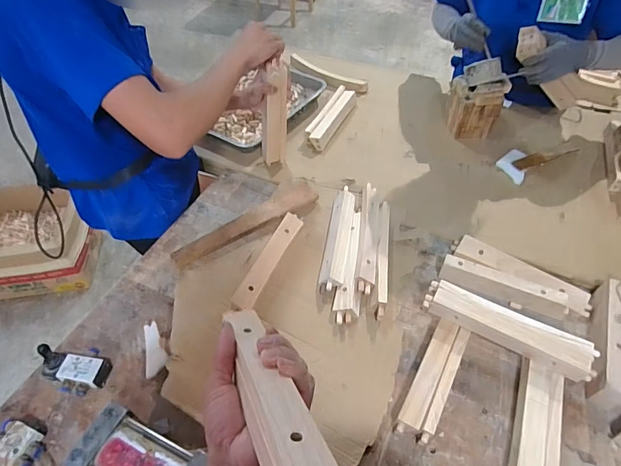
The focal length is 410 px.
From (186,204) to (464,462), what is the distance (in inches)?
29.96

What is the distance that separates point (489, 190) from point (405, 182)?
0.206 meters

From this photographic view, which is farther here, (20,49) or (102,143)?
(102,143)

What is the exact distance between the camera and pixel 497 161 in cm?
108.9

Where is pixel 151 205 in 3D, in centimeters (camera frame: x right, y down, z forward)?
(-35.1, -6.0, 89.5)

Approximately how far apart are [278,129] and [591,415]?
0.821m

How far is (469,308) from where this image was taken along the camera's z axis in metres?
0.703

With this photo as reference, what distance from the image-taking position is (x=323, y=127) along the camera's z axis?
1.113 metres

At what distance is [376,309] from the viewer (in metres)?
0.768

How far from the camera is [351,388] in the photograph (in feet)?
2.239

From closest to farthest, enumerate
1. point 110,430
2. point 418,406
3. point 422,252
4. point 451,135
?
point 110,430
point 418,406
point 422,252
point 451,135

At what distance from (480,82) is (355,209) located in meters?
0.472

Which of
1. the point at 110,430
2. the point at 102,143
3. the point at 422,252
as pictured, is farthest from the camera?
the point at 422,252

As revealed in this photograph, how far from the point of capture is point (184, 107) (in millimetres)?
593

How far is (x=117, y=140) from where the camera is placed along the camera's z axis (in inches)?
29.95

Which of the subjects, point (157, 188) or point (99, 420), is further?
point (157, 188)

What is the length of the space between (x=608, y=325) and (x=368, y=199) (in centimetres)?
49.9

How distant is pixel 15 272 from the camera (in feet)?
5.338

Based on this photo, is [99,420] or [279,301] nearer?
[99,420]

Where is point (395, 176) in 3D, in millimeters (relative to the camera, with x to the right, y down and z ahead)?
(214, -142, 1032)

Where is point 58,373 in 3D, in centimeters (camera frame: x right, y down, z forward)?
(-41.8, 23.3, 66.7)

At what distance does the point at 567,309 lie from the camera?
2.503 feet

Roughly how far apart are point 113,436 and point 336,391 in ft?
1.108
